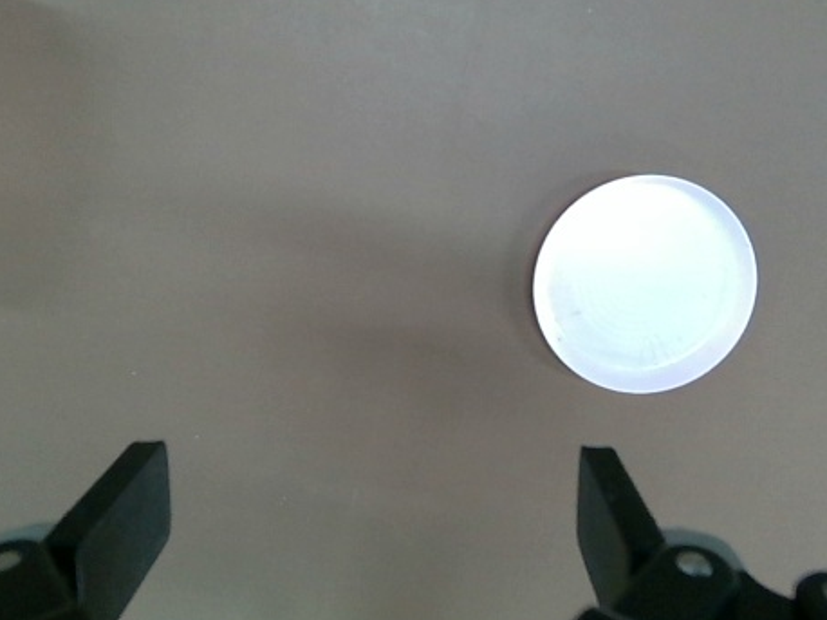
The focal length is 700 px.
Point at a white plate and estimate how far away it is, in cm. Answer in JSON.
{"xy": [645, 268], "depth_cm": 58.9}
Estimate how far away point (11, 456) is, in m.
0.617
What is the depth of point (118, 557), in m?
0.125
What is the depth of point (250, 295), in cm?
59.7
